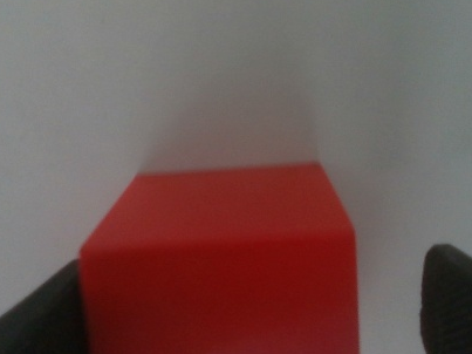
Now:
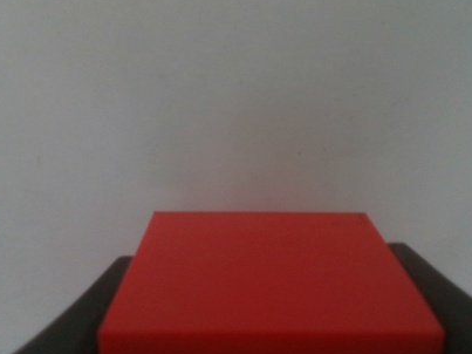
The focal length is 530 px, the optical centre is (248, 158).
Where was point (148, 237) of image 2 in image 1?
moved
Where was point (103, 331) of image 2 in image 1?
on the gripper
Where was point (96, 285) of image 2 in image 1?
on the gripper
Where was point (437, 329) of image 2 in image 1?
on the gripper
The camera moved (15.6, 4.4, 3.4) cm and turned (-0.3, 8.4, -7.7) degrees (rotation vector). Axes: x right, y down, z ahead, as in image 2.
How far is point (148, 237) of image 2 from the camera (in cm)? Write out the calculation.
In image 1: it moved, so can't triangulate
Depth ≈ 12.1 cm
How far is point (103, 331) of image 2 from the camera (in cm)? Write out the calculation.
In image 1: it moves with the camera, so can't triangulate
Depth ≈ 8.2 cm
